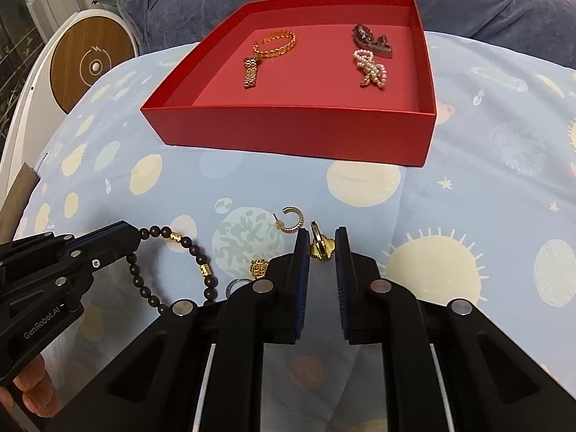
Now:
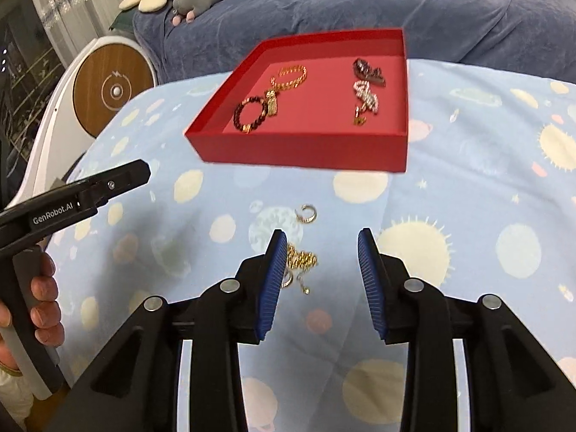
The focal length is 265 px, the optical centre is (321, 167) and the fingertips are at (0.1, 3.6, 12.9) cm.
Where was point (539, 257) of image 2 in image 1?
out of view
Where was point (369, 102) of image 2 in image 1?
[374, 74]
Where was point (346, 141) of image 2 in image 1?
[346, 120]
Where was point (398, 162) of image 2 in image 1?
[415, 151]
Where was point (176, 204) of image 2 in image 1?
[132, 196]
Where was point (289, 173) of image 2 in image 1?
[269, 161]
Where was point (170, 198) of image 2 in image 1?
[126, 189]
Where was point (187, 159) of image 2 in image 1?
[148, 141]
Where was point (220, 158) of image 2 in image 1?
[183, 140]
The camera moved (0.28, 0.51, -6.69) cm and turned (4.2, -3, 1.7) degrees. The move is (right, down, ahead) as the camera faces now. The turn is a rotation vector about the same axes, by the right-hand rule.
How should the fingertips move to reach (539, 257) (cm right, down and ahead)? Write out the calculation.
In image 1: out of view, so can't triangulate
Depth by eye ≈ 15.5 cm
Right of the camera ≈ 18.3 cm
Down from the camera ≈ 7.6 cm
Offset = (right, down, depth) − fingertips = (18.3, 7.6, 15.5) − (0.1, 3.6, 12.9) = (18.2, 4.0, 2.6) cm
Between the fingers? no
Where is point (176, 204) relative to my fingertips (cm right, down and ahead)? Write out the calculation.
In image 1: (132, 196)
Lens distortion: too large to triangulate
Depth by eye ≈ 27.4 cm
Right of the camera ≈ -16.9 cm
Down from the camera ≈ 4.3 cm
Offset = (right, down, depth) − fingertips = (-16.9, 4.3, 27.4) − (0.1, 3.6, 12.9) = (-17.0, 0.7, 14.5) cm
Between the fingers? no
